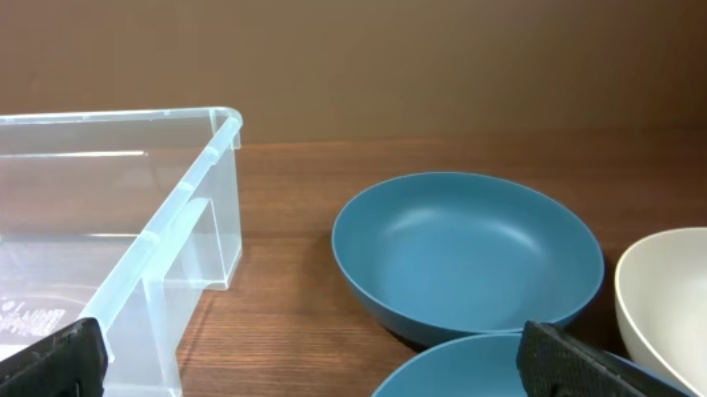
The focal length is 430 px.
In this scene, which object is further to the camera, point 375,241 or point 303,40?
point 303,40

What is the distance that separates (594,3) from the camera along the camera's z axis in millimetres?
535

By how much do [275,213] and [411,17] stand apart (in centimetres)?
29.7

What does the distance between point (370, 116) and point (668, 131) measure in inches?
16.00

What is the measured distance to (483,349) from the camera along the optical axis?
10.10 inches

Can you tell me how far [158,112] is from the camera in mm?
368

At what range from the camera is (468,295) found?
358 millimetres

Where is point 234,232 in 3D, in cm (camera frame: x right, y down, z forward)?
(-10.5, 3.0, 37.3)

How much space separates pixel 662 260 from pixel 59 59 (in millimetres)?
703

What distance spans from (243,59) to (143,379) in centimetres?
42.9

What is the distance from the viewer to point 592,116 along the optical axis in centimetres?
61.3

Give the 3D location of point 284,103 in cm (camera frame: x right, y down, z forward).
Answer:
(-9.6, -13.3, 59.3)

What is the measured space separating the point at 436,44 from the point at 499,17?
81 millimetres

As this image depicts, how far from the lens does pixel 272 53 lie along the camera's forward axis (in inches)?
21.91

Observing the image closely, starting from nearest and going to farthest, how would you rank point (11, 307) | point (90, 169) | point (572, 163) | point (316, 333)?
point (316, 333) → point (11, 307) → point (90, 169) → point (572, 163)

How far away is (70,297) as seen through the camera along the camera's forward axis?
1.171 ft

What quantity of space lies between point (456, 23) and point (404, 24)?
6.5 cm

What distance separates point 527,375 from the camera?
9.7 centimetres

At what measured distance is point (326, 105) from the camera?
59.5cm

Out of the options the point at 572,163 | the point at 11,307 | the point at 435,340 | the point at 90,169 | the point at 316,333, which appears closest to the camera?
the point at 435,340

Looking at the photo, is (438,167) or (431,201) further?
(438,167)

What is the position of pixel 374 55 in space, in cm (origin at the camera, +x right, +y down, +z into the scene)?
(2.6, -18.7, 56.0)

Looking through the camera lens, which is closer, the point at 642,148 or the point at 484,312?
the point at 484,312
